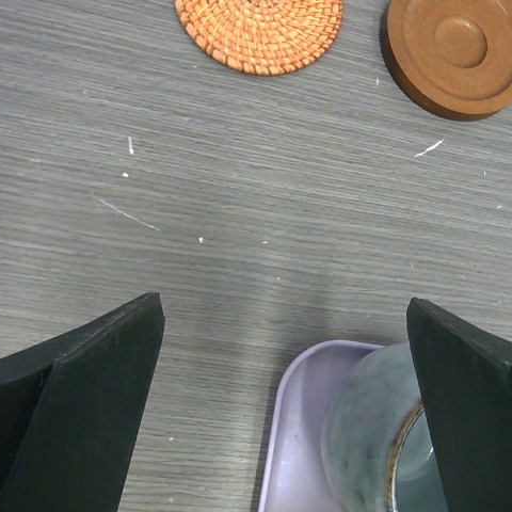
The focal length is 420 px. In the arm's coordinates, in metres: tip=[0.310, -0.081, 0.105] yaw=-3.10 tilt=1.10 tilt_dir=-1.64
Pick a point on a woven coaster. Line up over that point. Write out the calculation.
Woven coaster: at (258, 36)
Spot straight below the gripper: (252, 319)
Error right in the picture ≈ -0.002 m
Error up in the picture ≈ 0.171 m
Picture right, in the arm's axes = (cos(yaw), sin(yaw)) = (cos(-3.10), sin(-3.10)) = (-0.999, -0.042)
Picture up, in the arm's axes = (-sin(yaw), cos(yaw)) = (0.042, -0.999)
Move = error right * picture right + error up * picture up = -0.002 * (-0.999, -0.042) + 0.171 * (0.042, -0.999) = (0.009, -0.171) m
New position = tip + move = (0.310, -0.081) + (0.009, -0.171) = (0.319, -0.252) m
Distance to move = sqrt(0.009^2 + (-0.171)^2) = 0.171 m
Lined up already (within 0.02 m)? 0.171 >= 0.02, so no
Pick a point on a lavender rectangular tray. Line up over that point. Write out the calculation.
Lavender rectangular tray: at (293, 485)
Spot straight below the gripper: (252, 319)
Error right in the picture ≈ 0.024 m
Error up in the picture ≈ -0.088 m
Picture right, in the arm's axes = (cos(yaw), sin(yaw)) = (cos(-3.10), sin(-3.10)) = (-0.999, -0.042)
Picture up, in the arm's axes = (-sin(yaw), cos(yaw)) = (0.042, -0.999)
Move = error right * picture right + error up * picture up = 0.024 * (-0.999, -0.042) + (-0.088) * (0.042, -0.999) = (-0.028, 0.087) m
New position = tip + move = (0.310, -0.081) + (-0.028, 0.087) = (0.282, 0.006) m
Distance to move = sqrt((-0.028)^2 + 0.087^2) = 0.091 m
Lined up already (within 0.02 m)? 0.091 >= 0.02, so no
